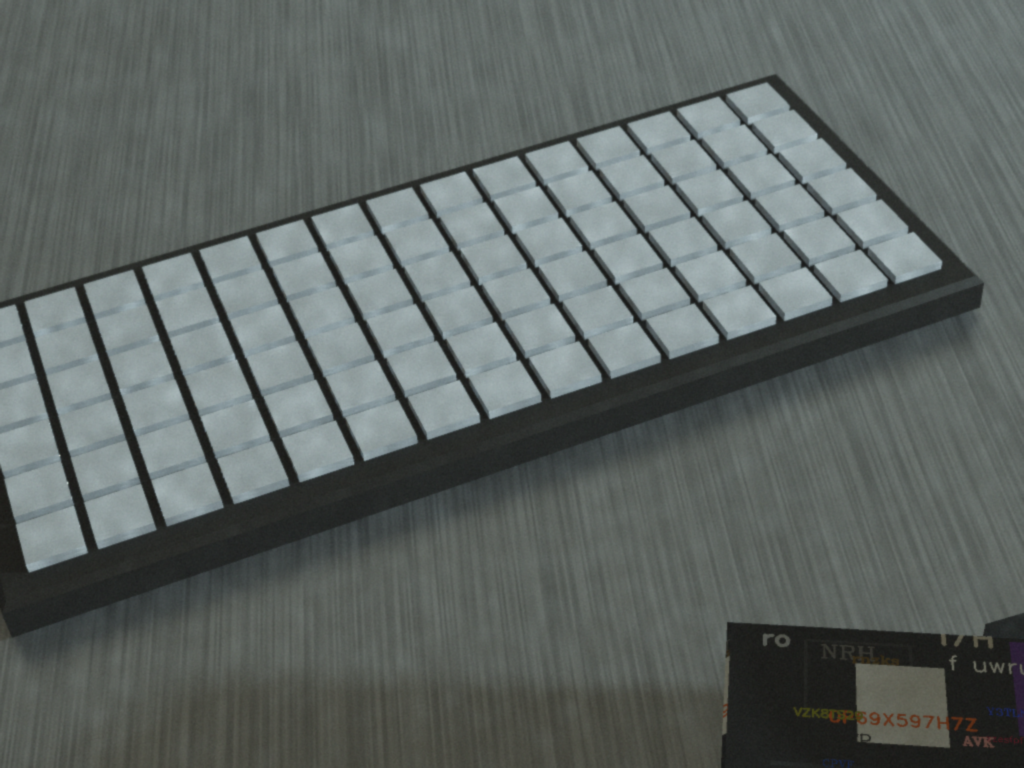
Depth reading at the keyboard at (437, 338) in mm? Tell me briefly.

I'd say 507 mm.

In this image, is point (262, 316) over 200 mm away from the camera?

yes

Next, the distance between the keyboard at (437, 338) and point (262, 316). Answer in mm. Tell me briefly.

55 mm

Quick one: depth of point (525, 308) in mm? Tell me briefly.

Point (525, 308) sits about 511 mm away.

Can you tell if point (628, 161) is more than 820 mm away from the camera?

no

